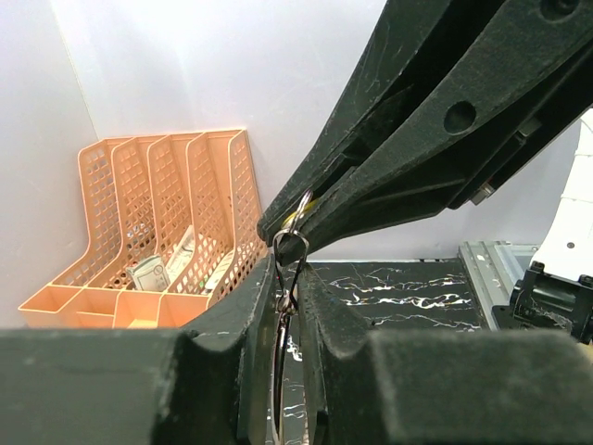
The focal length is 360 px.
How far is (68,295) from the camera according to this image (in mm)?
626

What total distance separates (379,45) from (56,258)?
74.7cm

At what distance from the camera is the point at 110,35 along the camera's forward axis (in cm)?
65.7

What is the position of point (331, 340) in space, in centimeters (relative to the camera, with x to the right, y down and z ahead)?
(0.8, 2.2, 6.9)

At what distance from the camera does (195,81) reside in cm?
66.1

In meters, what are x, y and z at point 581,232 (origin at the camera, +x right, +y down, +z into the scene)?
(0.312, 0.008, 0.383)

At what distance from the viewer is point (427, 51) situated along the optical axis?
11.2 cm

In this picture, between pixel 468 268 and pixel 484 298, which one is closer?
pixel 484 298

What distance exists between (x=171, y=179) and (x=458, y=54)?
672 millimetres

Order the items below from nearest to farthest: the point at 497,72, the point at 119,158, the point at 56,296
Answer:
the point at 497,72 < the point at 56,296 < the point at 119,158

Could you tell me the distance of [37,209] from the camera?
645 mm

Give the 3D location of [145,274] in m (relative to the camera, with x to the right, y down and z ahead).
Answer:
(-0.235, 0.081, 0.589)

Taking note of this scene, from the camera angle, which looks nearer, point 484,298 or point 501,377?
point 501,377

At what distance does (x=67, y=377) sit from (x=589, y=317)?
489 mm

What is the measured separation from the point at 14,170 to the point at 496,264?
33.66 inches

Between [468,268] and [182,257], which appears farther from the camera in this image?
[182,257]

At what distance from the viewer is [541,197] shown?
25.80 inches

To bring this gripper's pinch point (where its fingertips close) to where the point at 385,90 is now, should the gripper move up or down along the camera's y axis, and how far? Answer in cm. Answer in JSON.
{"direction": "up", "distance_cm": 6.2}

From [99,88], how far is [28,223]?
0.960ft

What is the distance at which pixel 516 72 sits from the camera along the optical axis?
0.092 m

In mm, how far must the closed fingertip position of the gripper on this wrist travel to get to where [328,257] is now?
628

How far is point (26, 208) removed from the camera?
624 millimetres

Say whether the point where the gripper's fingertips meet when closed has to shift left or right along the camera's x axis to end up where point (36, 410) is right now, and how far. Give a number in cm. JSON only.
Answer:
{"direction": "left", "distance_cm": 1.9}

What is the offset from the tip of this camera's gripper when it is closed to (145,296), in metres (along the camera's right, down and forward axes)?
(-0.229, 0.094, 0.428)

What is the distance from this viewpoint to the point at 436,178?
0.137 meters

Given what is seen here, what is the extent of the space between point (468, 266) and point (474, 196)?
0.568 m

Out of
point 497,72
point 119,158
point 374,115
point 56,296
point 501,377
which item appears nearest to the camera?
point 501,377
